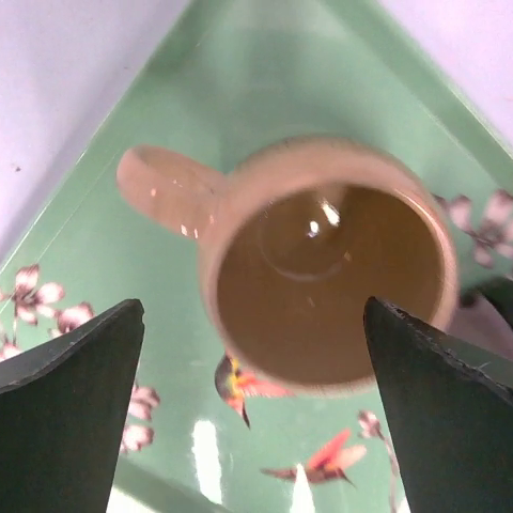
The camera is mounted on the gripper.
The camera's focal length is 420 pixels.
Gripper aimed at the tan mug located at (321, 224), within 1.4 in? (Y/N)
N
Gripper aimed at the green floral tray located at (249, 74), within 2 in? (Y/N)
Y
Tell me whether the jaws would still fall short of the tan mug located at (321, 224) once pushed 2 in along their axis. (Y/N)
Y
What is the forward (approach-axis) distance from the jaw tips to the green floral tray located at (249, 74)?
approximately 0.116 m
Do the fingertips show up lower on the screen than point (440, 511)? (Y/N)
N
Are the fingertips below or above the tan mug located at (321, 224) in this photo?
below
